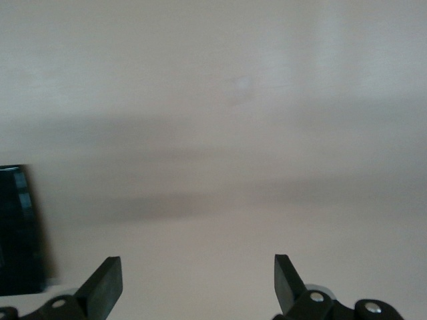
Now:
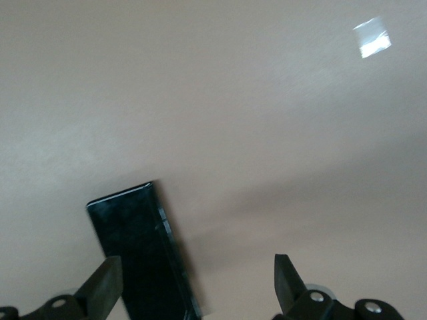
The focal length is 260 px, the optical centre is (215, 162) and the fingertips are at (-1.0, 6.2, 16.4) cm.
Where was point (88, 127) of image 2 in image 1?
out of view
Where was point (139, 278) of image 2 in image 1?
out of view
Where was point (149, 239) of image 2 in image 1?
[6, 216]
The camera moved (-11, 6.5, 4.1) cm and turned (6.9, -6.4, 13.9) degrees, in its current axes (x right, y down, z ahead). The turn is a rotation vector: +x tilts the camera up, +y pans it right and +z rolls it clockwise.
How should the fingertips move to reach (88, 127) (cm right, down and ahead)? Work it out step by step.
In image 1: out of view, so can't triangulate
Estimated depth ≈ 25.2 cm
Right of the camera ≈ -12.5 cm
Down from the camera ≈ -3.5 cm
Offset = (right, down, depth) - fingertips = (-12.5, -3.5, 25.2) - (-1.0, 6.2, 16.4) = (-11.5, -9.7, 8.8) cm
Would the fingertips close on that exact spot? no
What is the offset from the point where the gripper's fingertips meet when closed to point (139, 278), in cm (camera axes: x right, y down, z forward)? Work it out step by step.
In image 1: out of view, so can't triangulate
Estimated depth ≈ 26.2 cm
Right of the camera ≈ -7.8 cm
Down from the camera ≈ 11.8 cm
Offset = (right, down, depth) - fingertips = (-7.8, 11.8, 26.2) - (-1.0, 6.2, 16.4) = (-6.8, 5.6, 9.8) cm
Would the fingertips close on that exact spot? no
